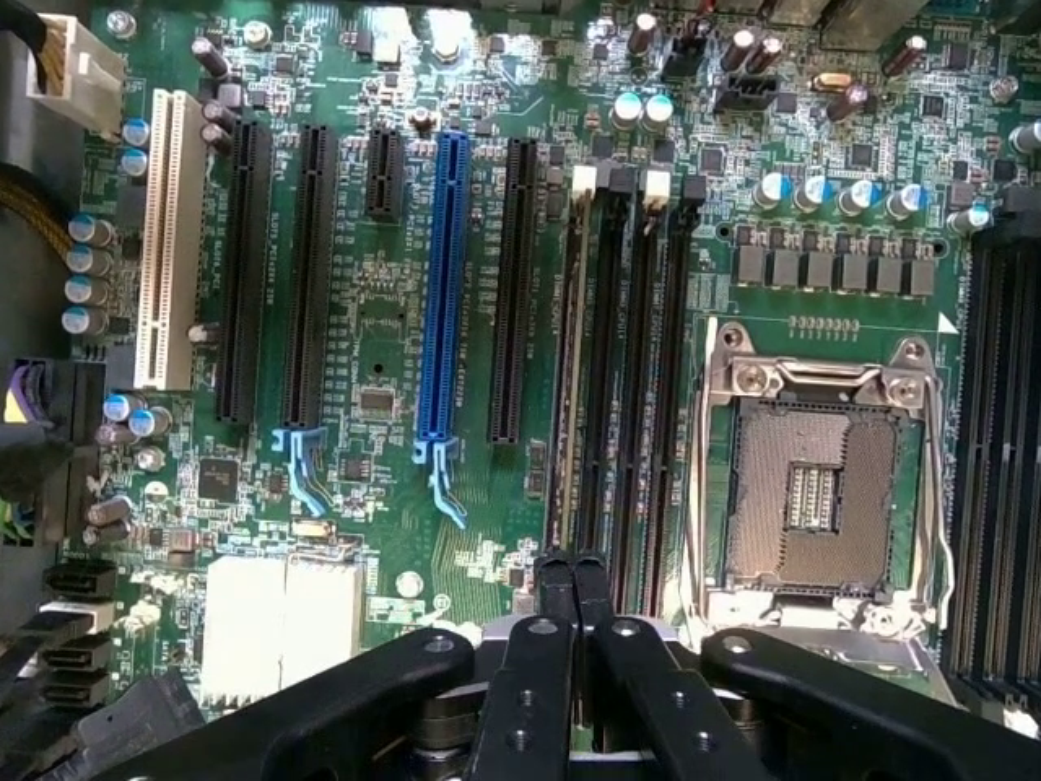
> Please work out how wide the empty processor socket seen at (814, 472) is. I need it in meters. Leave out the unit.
0.049
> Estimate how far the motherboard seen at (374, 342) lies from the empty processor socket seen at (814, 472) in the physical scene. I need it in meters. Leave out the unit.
0.141
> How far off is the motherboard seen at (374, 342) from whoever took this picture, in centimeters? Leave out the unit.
19.7
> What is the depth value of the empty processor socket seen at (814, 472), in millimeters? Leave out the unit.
195
